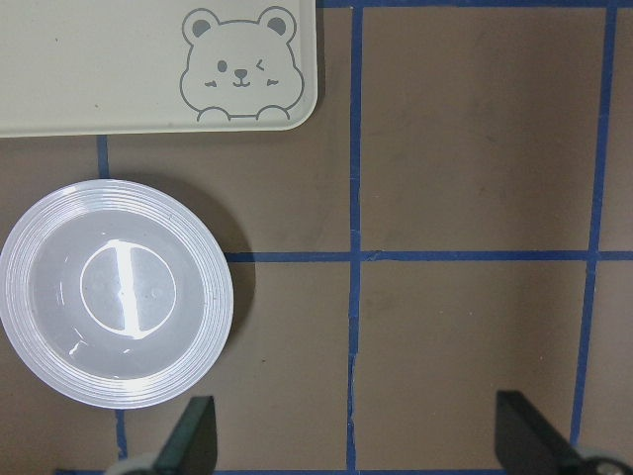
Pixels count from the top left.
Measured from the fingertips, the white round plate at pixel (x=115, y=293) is 14.4 inches away.
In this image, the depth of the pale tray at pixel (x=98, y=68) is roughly 16.8 inches.
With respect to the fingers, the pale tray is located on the left.
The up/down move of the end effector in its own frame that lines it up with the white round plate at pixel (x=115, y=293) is 1.2 inches down.
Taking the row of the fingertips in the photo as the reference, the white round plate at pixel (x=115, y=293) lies above it.
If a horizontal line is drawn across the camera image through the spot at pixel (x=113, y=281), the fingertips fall below it.
